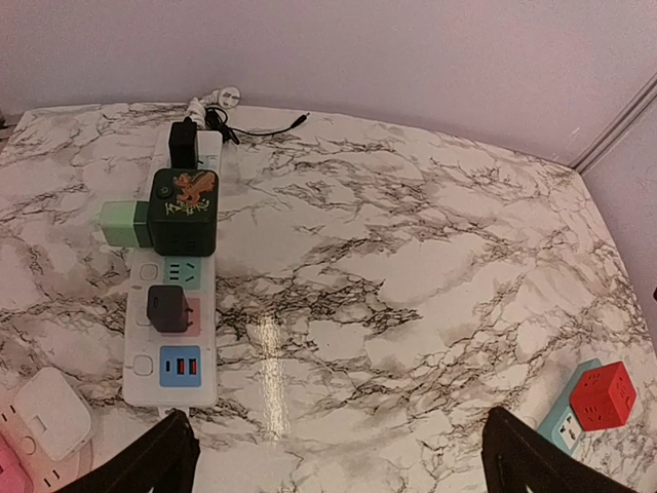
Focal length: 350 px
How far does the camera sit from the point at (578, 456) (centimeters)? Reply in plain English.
From the viewpoint of this photo, the point at (578, 456) is 32.4 centimeters away.
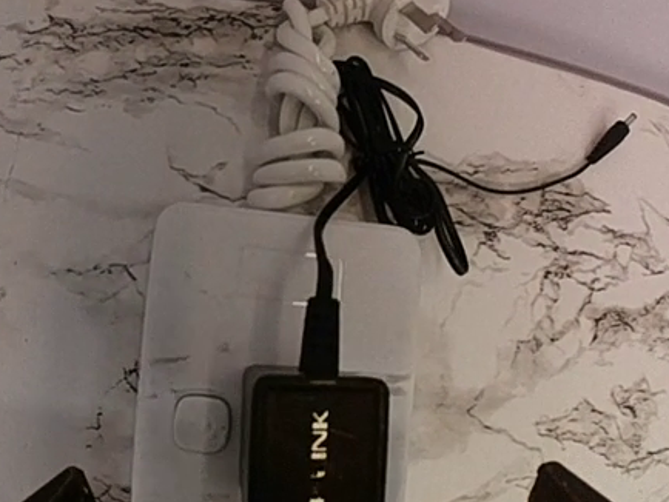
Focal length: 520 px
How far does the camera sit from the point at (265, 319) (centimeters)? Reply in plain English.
From the viewpoint of this photo, the point at (265, 319) is 14.0 centimeters away.
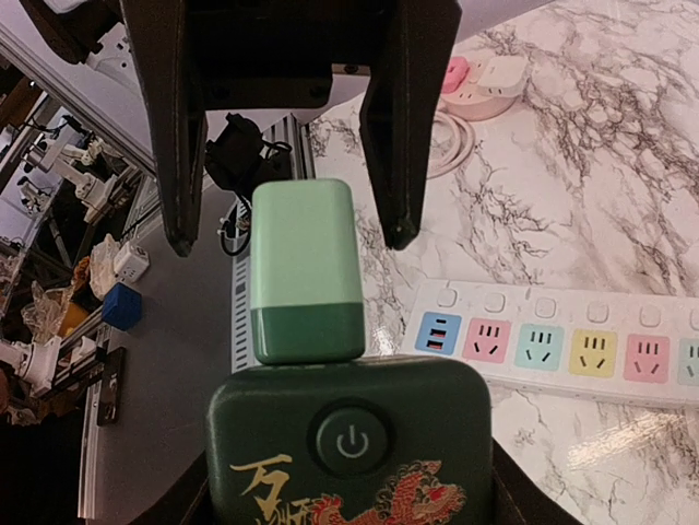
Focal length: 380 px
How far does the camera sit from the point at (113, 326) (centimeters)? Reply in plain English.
From the viewpoint of this photo, the point at (113, 326) is 61.9 centimeters away.
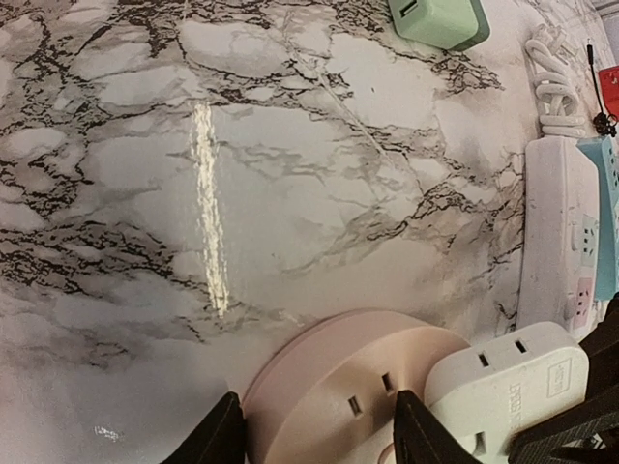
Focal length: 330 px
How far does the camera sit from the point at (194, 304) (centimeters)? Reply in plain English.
From the viewpoint of this photo, the point at (194, 304) is 9.6 centimeters away.
